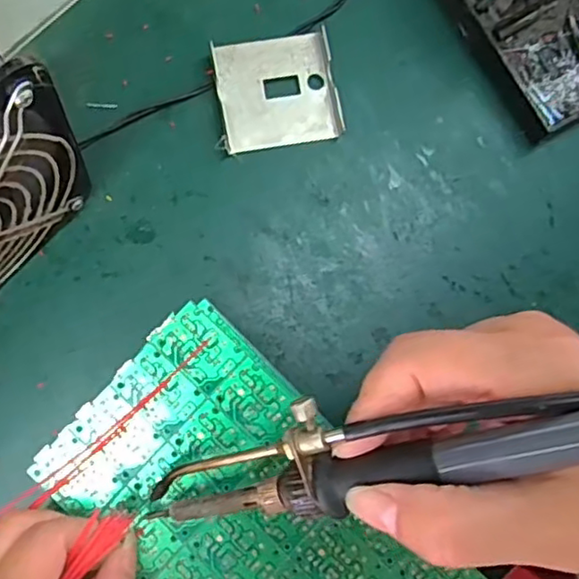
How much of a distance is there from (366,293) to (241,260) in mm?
73

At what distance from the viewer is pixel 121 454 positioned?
0.850ft

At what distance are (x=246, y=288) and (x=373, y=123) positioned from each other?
124 millimetres

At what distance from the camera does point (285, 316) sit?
355 mm

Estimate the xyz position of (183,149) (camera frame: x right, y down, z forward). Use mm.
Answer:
(-64, -81, 362)

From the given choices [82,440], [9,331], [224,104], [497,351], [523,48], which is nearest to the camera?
[497,351]

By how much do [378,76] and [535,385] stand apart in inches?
9.99

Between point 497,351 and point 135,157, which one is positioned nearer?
point 497,351

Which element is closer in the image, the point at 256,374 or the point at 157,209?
the point at 256,374

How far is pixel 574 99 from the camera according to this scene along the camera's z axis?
39.9 centimetres

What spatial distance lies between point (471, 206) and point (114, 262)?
209 millimetres

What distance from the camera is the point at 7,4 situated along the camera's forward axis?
356 mm

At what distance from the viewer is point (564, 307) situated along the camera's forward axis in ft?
1.28

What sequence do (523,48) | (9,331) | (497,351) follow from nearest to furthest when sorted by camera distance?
(497,351), (9,331), (523,48)

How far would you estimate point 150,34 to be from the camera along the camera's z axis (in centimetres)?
36.9

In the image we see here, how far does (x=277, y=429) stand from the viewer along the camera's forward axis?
0.890ft

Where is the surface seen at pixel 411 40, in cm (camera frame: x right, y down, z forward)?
(6.8, -14.9, 40.2)

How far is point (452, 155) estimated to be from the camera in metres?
0.39

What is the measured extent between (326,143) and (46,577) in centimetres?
27.6

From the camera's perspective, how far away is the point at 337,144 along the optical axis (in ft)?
1.25

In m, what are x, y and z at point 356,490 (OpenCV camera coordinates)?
(0.019, 0.063, 0.197)

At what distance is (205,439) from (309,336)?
0.11 metres

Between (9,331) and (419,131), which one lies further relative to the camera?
(419,131)
